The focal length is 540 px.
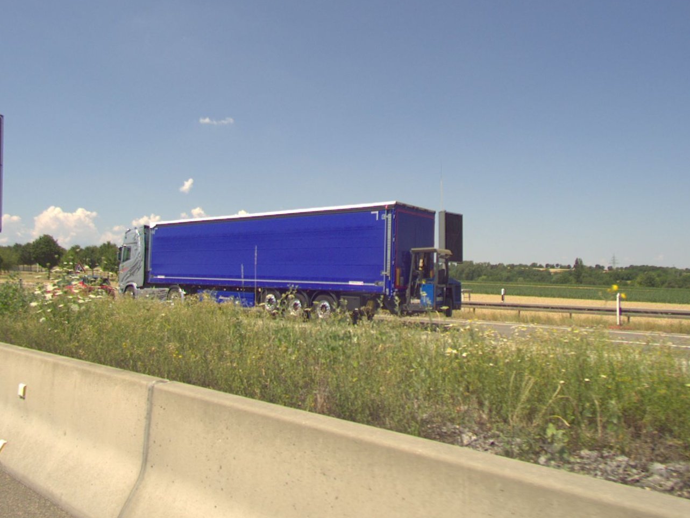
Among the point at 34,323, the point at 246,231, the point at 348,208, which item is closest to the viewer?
the point at 34,323

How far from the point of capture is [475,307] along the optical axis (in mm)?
15809

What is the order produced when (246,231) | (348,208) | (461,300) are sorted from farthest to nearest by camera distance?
(246,231)
(348,208)
(461,300)

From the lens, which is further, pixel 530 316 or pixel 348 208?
pixel 530 316

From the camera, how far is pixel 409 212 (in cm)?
1613

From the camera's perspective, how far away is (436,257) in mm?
16766

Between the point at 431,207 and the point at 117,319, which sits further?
the point at 431,207

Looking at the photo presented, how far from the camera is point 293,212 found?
19023mm

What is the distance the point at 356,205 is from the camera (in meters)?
17.4

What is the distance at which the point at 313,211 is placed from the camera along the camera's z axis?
60.6 feet

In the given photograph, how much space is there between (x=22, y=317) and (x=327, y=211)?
450 inches

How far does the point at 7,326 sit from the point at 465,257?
1163 centimetres

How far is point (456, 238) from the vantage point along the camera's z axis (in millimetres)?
17785

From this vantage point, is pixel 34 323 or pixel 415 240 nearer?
pixel 34 323

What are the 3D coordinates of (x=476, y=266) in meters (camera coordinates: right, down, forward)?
(3.56, 0.20, 14.82)

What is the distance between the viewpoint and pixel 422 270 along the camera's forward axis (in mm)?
16070

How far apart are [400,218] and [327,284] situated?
11.2 feet

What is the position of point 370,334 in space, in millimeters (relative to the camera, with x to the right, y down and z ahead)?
(763, 2117, 15660)

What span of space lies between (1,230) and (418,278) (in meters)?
10.7

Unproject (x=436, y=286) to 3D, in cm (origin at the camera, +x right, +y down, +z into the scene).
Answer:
(271, 80, 1604)

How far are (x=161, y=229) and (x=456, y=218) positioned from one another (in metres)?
13.5

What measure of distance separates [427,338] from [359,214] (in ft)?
15.6

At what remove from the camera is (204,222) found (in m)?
22.3
